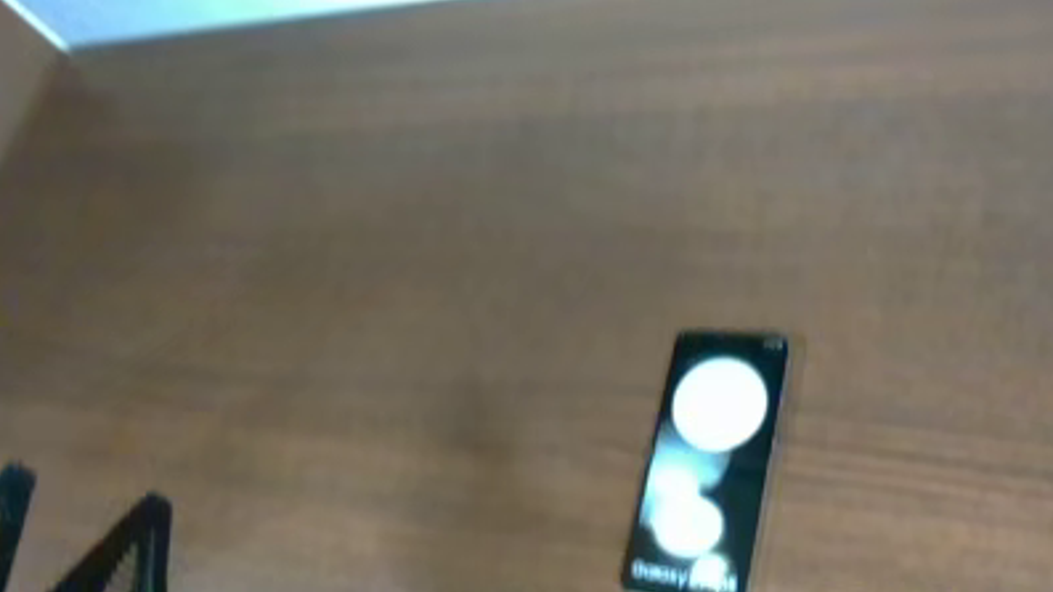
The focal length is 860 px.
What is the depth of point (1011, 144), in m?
0.533
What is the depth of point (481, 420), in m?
0.569
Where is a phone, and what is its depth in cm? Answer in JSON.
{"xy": [714, 428], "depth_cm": 50.9}
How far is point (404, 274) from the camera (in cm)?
65.4
